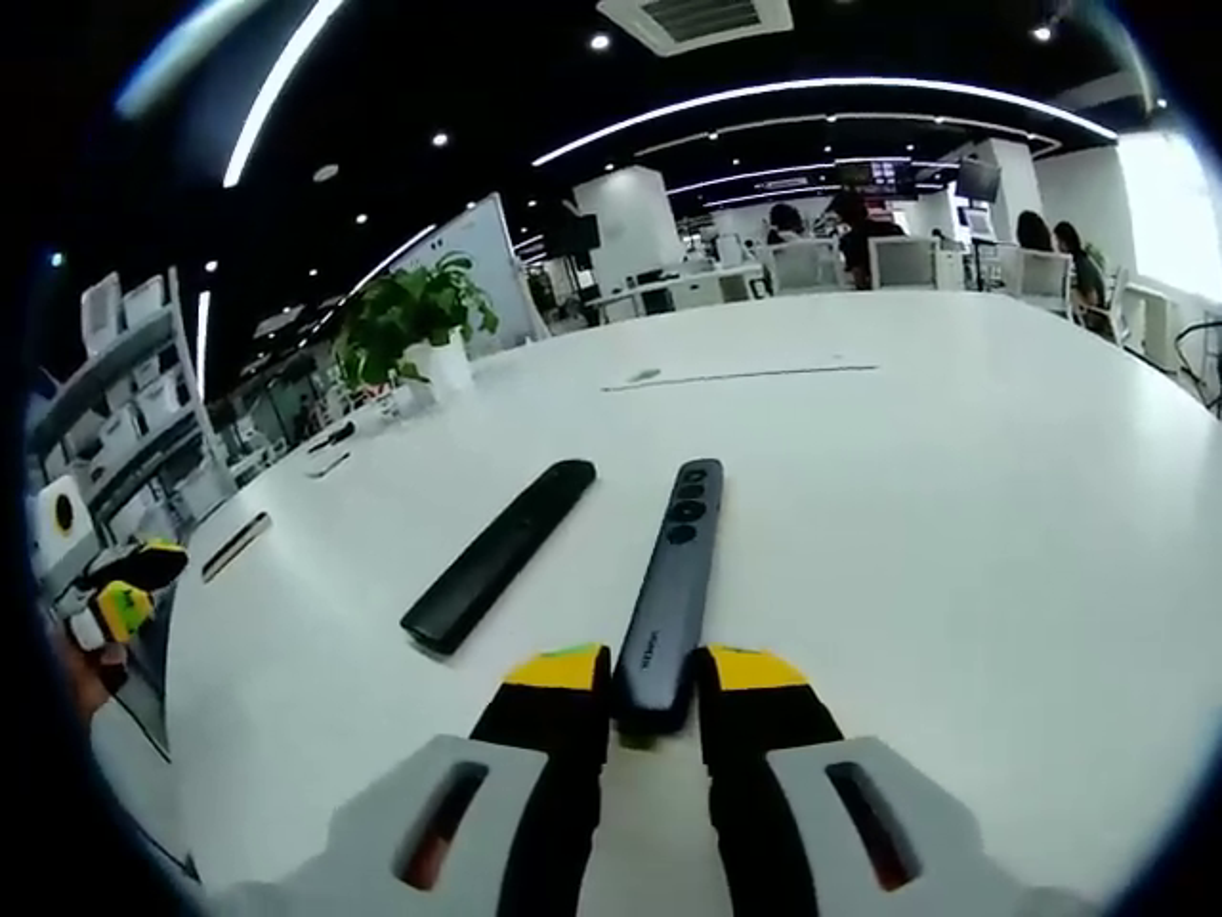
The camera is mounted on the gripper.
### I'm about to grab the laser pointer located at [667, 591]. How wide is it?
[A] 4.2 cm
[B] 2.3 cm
[B] 2.3 cm

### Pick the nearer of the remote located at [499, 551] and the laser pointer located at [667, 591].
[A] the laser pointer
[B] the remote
[A] the laser pointer

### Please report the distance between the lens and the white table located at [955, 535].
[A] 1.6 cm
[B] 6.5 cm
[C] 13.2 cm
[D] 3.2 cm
[C] 13.2 cm

